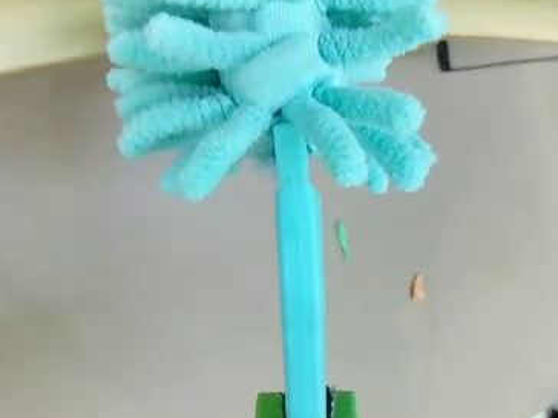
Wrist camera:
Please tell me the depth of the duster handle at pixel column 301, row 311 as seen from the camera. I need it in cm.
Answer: Estimated at 11.9cm.
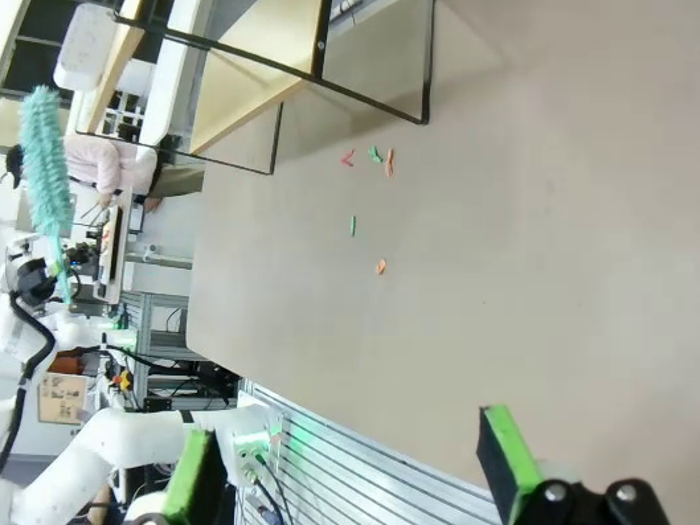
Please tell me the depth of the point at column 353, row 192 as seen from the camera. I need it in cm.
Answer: Estimated at 64.3cm.
